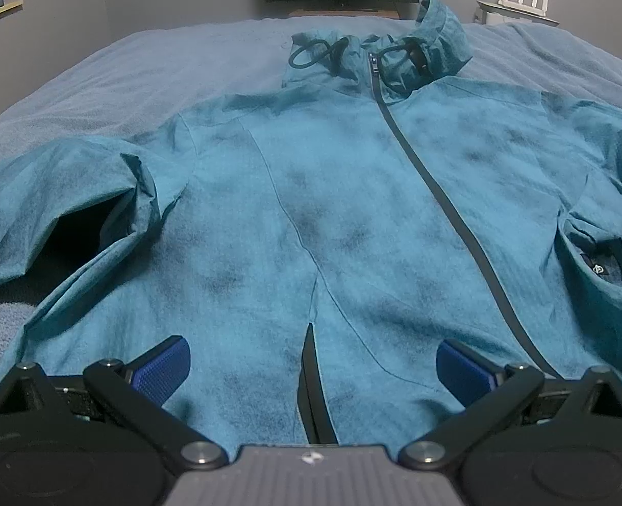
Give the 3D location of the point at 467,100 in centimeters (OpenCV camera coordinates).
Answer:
(23.0, -22.1, 48.9)

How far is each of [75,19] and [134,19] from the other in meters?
0.384

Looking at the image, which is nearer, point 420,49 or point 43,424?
point 43,424

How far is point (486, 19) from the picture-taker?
140.1 centimetres

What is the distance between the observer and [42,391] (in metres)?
0.069

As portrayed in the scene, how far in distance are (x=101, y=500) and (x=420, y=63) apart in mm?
586

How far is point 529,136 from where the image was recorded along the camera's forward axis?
411mm

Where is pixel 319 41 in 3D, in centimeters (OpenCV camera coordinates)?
(1.2, -32.1, 51.3)

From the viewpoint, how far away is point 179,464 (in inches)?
2.23

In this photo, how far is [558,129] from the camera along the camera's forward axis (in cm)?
43.2

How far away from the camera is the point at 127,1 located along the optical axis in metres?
1.711

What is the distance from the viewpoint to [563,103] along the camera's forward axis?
0.463m

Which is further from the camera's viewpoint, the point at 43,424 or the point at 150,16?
the point at 150,16

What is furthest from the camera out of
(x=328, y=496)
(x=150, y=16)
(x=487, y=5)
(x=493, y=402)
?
(x=150, y=16)

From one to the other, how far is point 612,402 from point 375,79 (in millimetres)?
514

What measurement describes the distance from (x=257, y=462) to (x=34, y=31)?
7.325 ft

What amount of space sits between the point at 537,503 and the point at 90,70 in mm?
1091

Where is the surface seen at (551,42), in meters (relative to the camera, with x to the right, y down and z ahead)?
(0.629, -0.544, 0.719)

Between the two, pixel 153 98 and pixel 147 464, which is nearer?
pixel 147 464

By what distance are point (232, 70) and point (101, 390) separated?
687mm

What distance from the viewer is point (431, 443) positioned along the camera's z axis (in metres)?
0.061

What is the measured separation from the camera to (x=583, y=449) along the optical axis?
1.93 inches

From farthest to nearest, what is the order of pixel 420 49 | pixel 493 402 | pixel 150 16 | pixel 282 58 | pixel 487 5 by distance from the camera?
pixel 150 16
pixel 487 5
pixel 282 58
pixel 420 49
pixel 493 402
